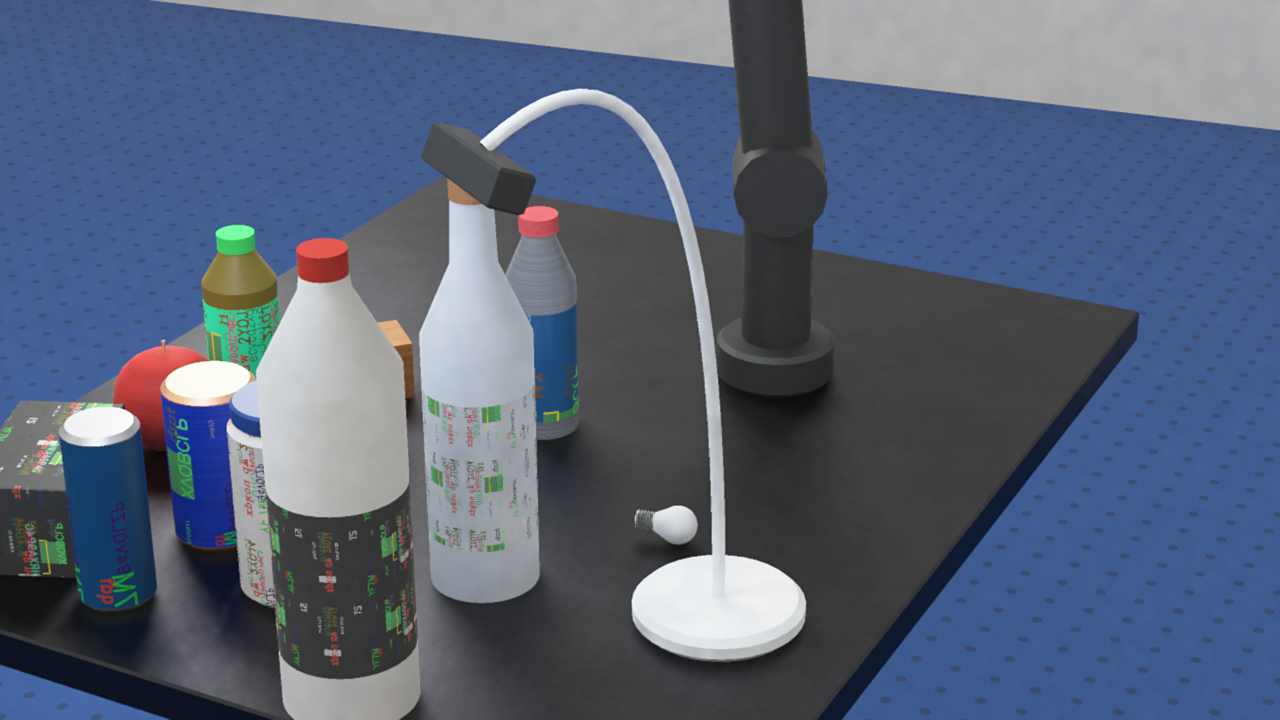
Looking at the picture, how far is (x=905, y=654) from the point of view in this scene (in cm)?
276.4

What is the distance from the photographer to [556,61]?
4.725 metres

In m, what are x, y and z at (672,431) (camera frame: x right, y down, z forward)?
(0.025, 0.056, 1.854)

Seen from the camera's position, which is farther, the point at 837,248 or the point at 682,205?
the point at 837,248

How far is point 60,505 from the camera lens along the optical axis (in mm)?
1631

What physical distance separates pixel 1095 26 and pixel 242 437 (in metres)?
3.110

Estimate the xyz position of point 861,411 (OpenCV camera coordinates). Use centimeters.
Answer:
(17.6, 4.1, 188.4)

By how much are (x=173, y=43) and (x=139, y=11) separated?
0.807ft

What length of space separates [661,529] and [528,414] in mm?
159

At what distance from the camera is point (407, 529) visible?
4.789 ft

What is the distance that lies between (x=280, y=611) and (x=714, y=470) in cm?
29.5

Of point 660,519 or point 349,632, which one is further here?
point 660,519

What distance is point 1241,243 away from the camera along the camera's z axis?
3870mm

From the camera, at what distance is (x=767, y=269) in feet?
6.161

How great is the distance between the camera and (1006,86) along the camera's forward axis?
4.504 meters

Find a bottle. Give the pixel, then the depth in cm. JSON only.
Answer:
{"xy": [338, 501], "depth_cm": 141.4}

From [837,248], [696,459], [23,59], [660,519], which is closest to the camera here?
[660,519]

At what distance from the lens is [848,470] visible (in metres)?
1.795
